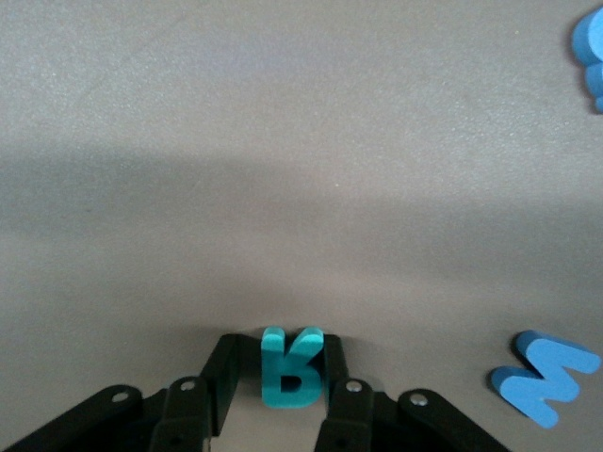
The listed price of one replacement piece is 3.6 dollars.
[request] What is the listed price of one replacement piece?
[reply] The listed price of one replacement piece is 3.6 dollars.
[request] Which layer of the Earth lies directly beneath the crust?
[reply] The mantle
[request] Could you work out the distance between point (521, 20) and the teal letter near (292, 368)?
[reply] 15.5 cm.
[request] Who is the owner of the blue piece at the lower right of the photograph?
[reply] The owner of the blue piece cannot be determined from the photograph.
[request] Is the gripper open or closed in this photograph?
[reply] The gripper is closed on an object.
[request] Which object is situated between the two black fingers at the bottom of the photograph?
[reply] A teal letter-shaped piece
